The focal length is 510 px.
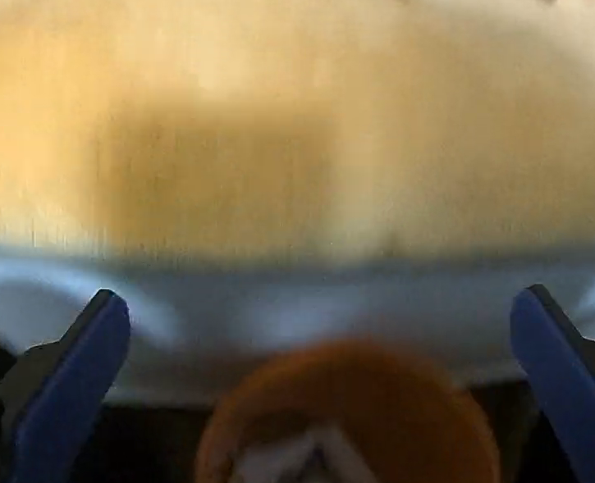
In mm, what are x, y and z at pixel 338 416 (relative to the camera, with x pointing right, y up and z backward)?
(45, -205, -563)

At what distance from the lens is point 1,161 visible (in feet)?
0.59

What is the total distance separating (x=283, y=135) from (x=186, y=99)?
44 mm

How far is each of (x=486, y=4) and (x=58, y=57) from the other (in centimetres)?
31.2

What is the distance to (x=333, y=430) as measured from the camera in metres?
0.58

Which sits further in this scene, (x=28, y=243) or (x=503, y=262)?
(x=503, y=262)

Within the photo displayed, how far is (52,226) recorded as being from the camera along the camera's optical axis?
19.2 centimetres

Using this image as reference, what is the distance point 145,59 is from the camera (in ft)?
0.68

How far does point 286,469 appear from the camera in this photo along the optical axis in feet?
1.83

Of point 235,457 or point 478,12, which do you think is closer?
point 478,12

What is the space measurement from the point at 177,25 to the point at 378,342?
0.31 metres

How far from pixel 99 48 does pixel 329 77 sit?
0.349 ft

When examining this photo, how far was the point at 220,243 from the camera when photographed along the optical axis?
211 millimetres

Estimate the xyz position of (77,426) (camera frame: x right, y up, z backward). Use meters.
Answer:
(-0.044, -0.038, -0.090)

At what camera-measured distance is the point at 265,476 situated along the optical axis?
552 mm

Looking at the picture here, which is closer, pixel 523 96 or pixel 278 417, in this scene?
pixel 523 96

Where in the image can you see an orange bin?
[254,416]

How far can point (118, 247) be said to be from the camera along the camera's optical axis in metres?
0.20
